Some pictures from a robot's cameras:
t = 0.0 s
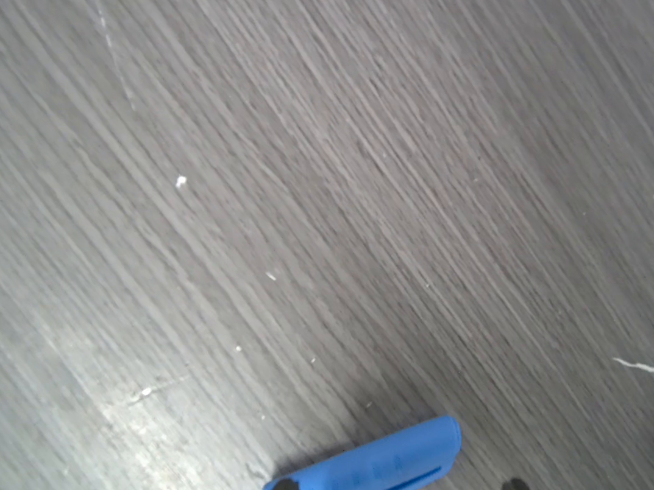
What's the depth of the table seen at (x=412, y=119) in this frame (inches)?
5.1 inches
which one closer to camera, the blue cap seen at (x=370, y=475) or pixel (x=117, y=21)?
The blue cap seen at (x=370, y=475)
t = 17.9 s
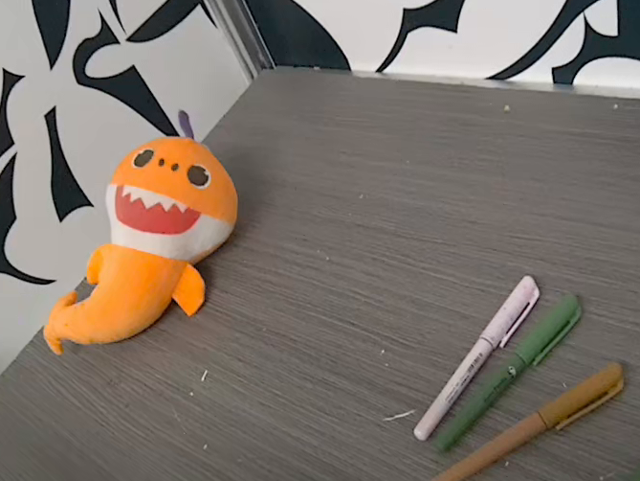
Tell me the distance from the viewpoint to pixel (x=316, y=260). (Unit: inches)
23.2 inches
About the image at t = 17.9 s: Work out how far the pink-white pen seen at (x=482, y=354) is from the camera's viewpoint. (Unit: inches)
17.3 inches
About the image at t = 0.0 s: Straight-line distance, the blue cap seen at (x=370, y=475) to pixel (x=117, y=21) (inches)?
5.7 inches
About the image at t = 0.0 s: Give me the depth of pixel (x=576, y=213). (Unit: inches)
4.9 inches
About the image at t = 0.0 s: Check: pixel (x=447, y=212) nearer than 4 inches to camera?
No
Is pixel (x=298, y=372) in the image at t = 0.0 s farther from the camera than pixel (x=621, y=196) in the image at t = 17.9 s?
No
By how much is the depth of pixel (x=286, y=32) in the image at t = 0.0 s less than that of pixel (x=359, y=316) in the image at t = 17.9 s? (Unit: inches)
15.3 inches
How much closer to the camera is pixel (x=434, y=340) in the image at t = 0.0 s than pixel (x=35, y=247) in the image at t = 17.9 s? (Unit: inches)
24.8 inches
